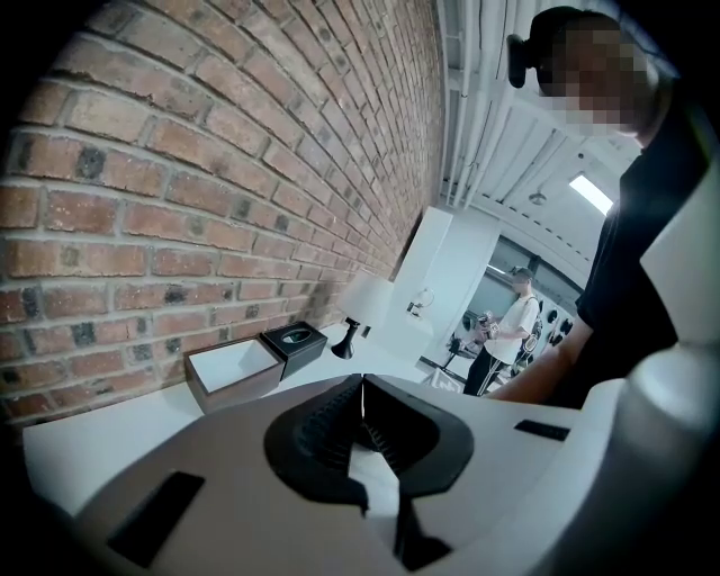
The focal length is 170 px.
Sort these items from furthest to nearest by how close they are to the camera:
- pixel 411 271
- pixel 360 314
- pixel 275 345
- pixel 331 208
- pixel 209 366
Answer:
pixel 411 271, pixel 360 314, pixel 331 208, pixel 275 345, pixel 209 366

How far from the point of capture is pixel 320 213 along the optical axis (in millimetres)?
464

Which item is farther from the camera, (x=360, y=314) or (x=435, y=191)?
(x=435, y=191)

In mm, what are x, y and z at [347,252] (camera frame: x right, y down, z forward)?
(-55, -151, 724)

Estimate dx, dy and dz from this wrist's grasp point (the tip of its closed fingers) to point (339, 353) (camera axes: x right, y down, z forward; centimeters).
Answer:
(-9.4, 22.7, 57.2)

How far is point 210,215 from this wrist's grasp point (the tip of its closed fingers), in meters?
0.334

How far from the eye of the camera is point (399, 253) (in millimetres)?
1689

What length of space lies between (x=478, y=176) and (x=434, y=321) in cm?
206.7

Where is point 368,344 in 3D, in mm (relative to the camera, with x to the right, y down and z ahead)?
(48, 313, 890)

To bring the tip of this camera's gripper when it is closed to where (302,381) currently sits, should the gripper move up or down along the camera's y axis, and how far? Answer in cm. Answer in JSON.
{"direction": "down", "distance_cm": 23.9}

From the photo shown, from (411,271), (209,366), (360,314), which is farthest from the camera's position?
(411,271)

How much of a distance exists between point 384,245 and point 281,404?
1.131 meters

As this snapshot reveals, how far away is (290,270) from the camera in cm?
47.1

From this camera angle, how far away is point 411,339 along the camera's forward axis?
166.8 cm

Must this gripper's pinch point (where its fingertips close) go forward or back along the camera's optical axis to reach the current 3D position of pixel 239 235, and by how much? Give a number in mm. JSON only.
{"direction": "forward", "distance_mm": 178}

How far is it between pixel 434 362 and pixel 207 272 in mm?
3001

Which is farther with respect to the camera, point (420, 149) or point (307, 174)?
point (420, 149)

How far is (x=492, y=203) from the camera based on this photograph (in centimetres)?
218.9

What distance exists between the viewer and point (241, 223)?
28.0 centimetres

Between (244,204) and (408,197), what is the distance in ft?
3.716

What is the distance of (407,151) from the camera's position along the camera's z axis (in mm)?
747

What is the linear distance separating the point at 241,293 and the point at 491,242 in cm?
314.0

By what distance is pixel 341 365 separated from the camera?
2.074ft

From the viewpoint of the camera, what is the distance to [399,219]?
1.169 meters

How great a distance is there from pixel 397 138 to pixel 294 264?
27.77 inches

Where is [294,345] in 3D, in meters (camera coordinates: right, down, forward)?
(-0.193, 0.174, 0.468)

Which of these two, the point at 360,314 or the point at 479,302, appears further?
the point at 479,302
